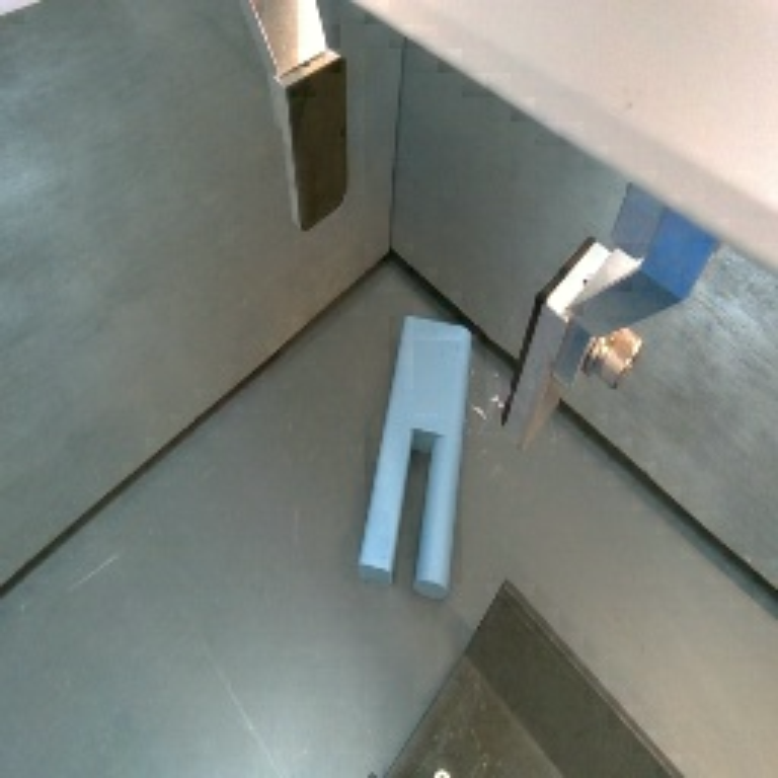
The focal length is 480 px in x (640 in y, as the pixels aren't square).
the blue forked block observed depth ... 33 cm
